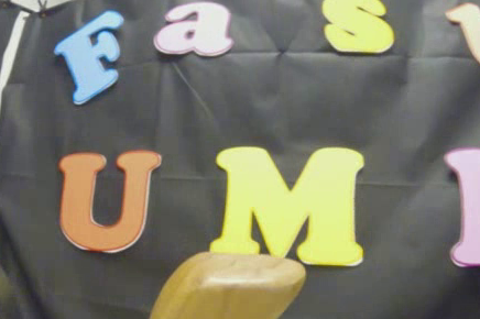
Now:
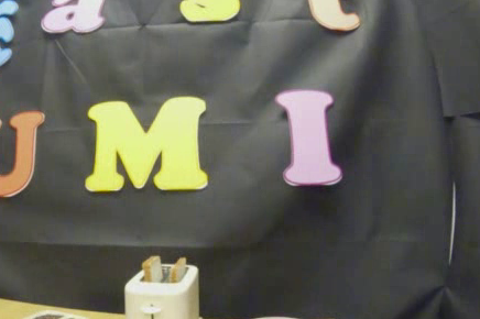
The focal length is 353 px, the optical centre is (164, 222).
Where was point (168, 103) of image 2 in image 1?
[318, 155]
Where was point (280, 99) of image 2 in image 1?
[449, 158]
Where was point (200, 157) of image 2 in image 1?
[356, 227]
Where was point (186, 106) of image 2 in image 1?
[340, 159]
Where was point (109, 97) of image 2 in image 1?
[243, 140]
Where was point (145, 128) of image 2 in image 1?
[290, 184]
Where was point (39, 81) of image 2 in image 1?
[153, 114]
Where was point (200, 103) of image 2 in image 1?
[357, 158]
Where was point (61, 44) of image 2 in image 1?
[180, 69]
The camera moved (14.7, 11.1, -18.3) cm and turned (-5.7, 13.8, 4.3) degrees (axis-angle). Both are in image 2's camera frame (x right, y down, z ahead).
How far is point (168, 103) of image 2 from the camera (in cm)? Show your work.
Same point in image 1: (318, 155)
Lens distortion: too large to triangulate
Estimated depth ≈ 98.7 cm
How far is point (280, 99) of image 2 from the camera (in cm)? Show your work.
Same point in image 1: (449, 158)
Lens distortion: too large to triangulate
Estimated depth ≈ 90.0 cm
